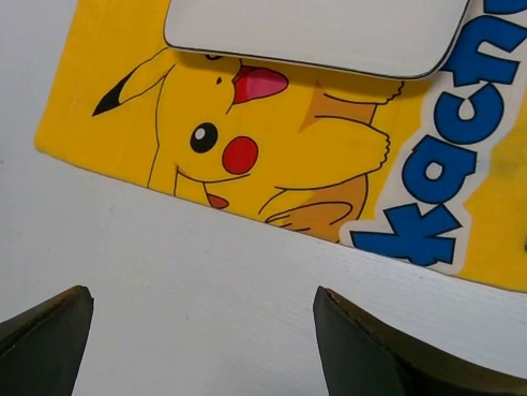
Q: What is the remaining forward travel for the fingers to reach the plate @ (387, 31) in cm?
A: 24.1 centimetres
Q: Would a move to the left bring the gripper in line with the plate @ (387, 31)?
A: no
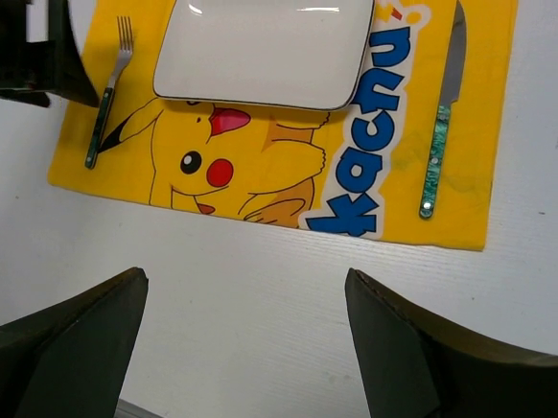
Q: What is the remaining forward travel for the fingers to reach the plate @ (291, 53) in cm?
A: 34.7 centimetres
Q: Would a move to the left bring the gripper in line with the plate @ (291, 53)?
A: no
